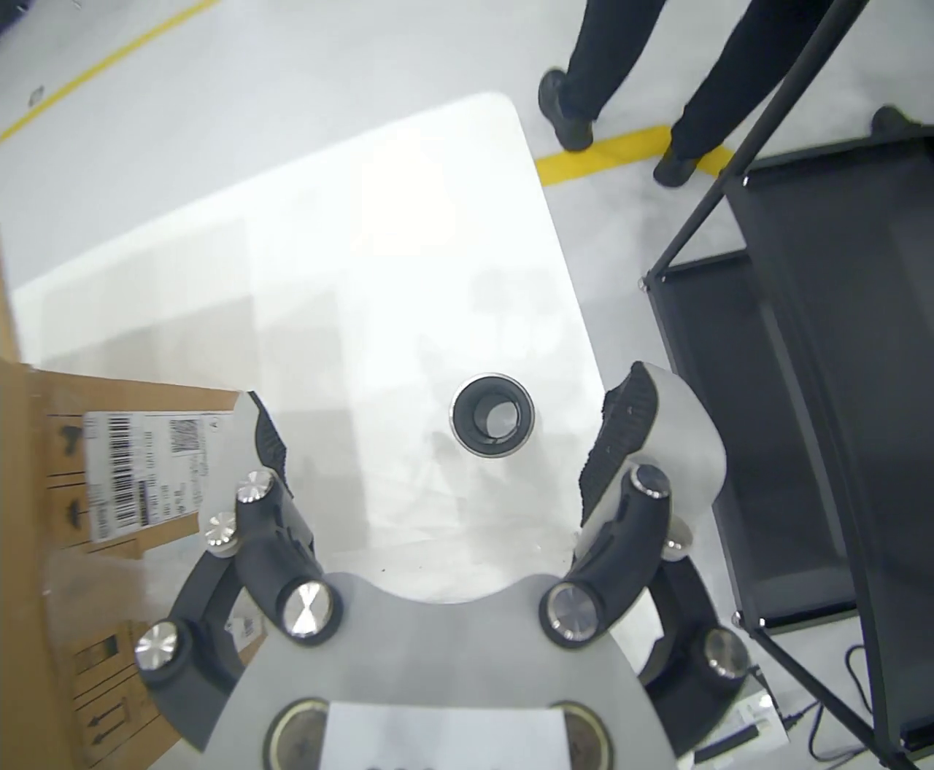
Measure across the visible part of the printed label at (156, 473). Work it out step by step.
Physical size ≈ 7.7 cm
Edges: (156, 413), (156, 523)
Size in the image = 523 - 413 = 110 px
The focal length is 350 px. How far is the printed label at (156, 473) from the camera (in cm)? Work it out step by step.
Distance from the camera = focal length * physical size / size in the image = 350 * 7.7 / 110 = 24.5 cm
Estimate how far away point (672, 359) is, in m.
0.810
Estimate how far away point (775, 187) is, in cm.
45.0
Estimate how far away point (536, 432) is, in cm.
26.9
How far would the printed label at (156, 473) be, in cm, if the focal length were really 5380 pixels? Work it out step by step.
Distance from the camera = focal length * physical size / size in the image = 5380 * 7.7 / 110 = 376.6 cm
